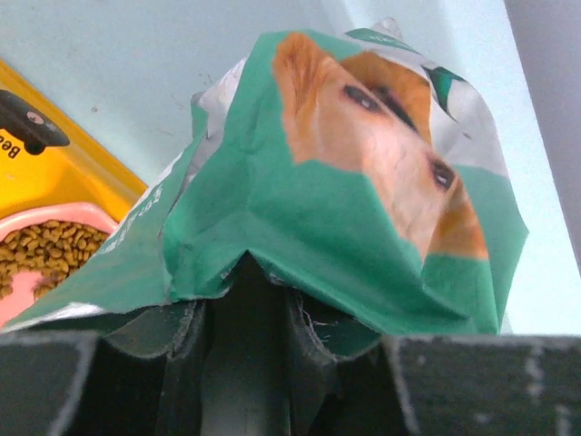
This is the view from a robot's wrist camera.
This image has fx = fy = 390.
What's the distance to the point at (530, 115) from the camera position (inches)? Digits only.
23.1

Depth of the point at (308, 49) from the viewer (inches)? Digits only.
5.3

Can you estimate how far the point at (275, 308) is from the point at (308, 49) (inches)? Digits only.
3.5

